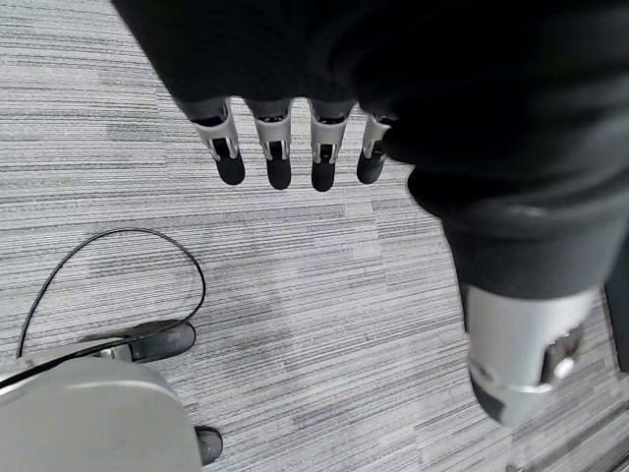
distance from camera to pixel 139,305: 564 millimeters
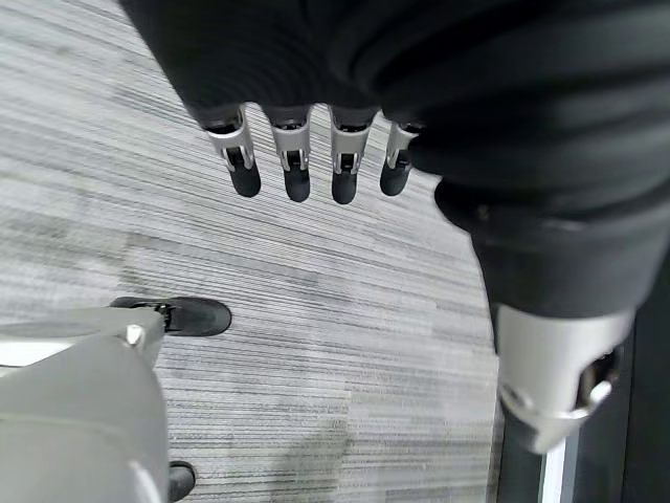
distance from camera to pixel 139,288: 547 millimeters
